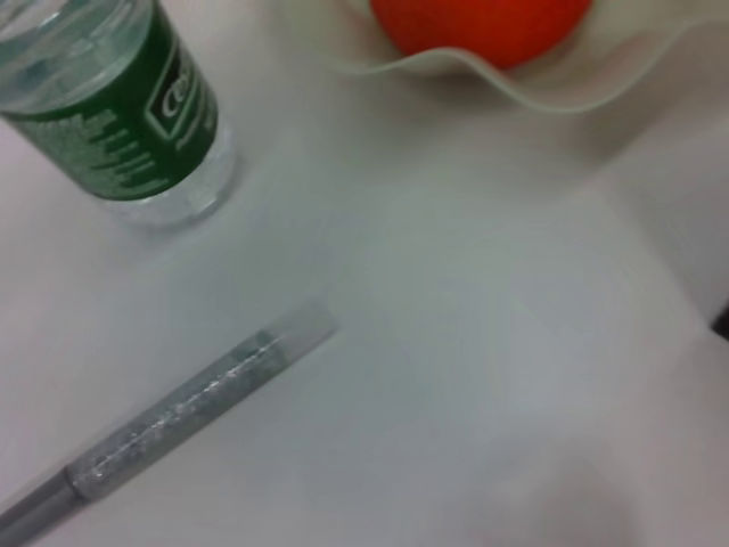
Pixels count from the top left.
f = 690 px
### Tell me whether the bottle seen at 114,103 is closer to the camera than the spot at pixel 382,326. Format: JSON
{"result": true}

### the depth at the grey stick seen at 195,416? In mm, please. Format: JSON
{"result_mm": 227}

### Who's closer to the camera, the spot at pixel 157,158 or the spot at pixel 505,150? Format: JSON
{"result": "spot at pixel 157,158"}

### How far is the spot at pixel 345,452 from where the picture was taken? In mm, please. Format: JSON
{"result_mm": 222}

